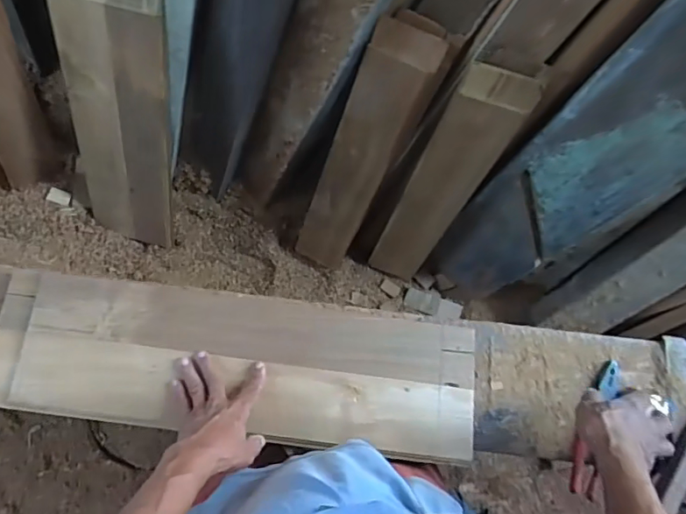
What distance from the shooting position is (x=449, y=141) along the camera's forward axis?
88.0 cm

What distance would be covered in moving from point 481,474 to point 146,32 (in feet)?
4.090

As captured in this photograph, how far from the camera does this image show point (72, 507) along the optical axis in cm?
120.2

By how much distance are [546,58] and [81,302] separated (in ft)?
2.496

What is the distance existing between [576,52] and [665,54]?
0.362ft

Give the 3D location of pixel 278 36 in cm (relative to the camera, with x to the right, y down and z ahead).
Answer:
(-10.8, -36.7, 79.3)

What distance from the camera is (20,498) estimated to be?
3.888 feet

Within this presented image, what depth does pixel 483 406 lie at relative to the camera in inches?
30.31

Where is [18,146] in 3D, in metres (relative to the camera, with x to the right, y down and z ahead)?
(-0.694, -0.235, 0.985)

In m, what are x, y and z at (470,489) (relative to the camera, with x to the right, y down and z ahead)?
(0.312, 0.574, 1.318)

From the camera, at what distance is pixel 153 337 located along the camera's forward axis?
26.97 inches

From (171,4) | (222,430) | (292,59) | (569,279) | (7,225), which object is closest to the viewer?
(222,430)

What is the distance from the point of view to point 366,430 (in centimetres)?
70.6

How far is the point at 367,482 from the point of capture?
0.510 m

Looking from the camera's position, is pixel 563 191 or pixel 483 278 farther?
pixel 483 278

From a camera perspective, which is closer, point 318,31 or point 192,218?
point 318,31

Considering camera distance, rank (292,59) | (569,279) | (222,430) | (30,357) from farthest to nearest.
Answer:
(569,279) → (292,59) → (30,357) → (222,430)

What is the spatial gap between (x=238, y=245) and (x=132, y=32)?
2.019ft

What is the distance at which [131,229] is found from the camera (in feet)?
3.720

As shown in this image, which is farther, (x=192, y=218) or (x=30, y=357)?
(x=192, y=218)

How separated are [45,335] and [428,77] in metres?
0.698

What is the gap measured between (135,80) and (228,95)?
0.170 metres

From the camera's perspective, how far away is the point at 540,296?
123.9 cm
